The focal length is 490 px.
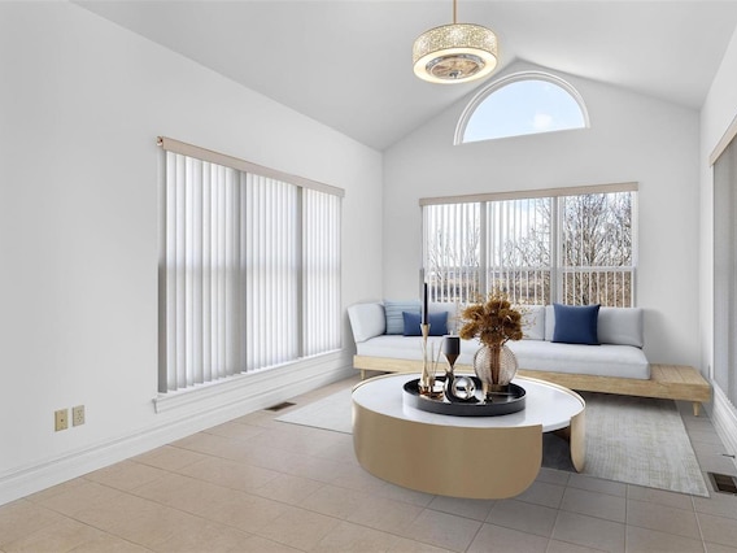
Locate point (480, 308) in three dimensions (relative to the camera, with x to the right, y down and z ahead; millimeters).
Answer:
(652, 184, 2826)

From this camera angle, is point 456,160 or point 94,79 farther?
point 456,160

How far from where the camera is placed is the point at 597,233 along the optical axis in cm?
529

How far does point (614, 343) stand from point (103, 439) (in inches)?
179

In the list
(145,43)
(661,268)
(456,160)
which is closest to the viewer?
(145,43)

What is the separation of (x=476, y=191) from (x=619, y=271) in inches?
71.5

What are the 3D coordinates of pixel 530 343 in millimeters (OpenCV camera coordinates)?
(1628, 673, 4902)

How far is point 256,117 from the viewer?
4.30 m

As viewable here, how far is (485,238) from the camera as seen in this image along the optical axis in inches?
229

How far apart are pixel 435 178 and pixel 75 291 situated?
4326mm

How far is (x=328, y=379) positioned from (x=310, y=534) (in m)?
3.10

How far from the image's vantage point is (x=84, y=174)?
295 cm

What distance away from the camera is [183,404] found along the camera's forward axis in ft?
11.8

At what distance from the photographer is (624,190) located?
16.8 ft

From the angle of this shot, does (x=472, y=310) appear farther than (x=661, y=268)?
No

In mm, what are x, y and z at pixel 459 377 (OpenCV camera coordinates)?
(612, 671, 3252)

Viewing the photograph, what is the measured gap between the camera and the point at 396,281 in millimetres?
6351

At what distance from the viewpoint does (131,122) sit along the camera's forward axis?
324 centimetres

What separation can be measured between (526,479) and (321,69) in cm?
369

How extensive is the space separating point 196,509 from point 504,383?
182 cm

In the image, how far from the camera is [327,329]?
5.32 m

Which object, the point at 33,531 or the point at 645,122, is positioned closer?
the point at 33,531

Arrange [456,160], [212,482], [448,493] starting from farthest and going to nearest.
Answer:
[456,160]
[212,482]
[448,493]
